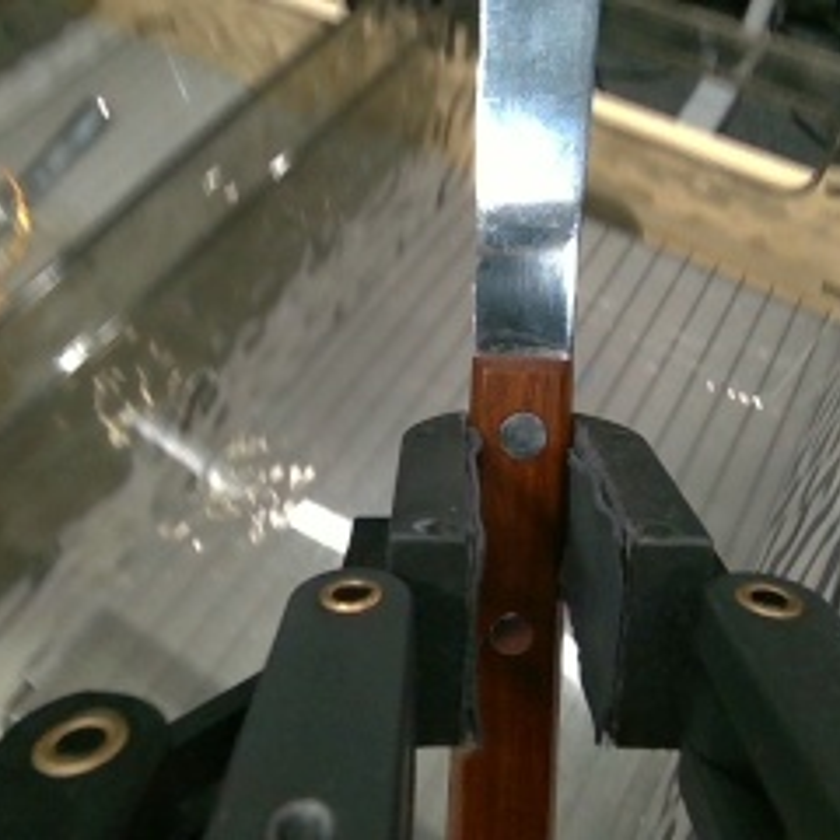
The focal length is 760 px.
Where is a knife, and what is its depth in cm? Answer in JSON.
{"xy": [537, 68], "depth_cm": 8.6}
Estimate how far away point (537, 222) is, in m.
0.09
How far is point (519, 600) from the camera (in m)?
0.09
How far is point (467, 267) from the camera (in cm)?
26.8
